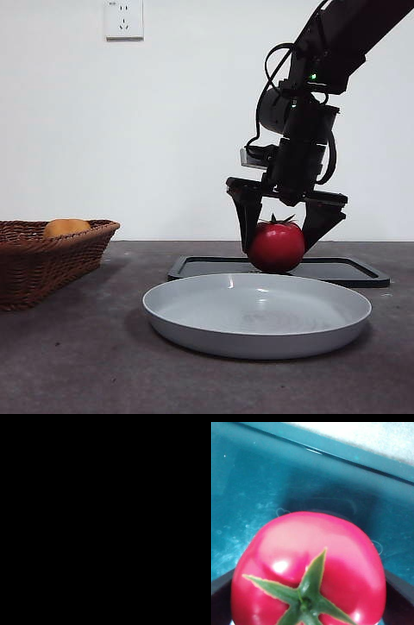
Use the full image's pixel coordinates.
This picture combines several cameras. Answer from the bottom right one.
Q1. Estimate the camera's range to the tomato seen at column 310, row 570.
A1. Depth: 8.3 cm.

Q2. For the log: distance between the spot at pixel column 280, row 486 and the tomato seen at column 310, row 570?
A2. It's about 7.8 cm.

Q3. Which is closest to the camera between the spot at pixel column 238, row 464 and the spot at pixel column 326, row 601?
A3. The spot at pixel column 326, row 601, by the look of it.

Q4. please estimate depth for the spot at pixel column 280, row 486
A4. The spot at pixel column 280, row 486 sits about 14.0 cm away.

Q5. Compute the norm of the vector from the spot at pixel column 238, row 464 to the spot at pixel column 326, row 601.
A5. Looks like 11.5 cm.

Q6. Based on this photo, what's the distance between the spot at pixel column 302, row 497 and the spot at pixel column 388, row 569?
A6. Looks like 8.0 cm.

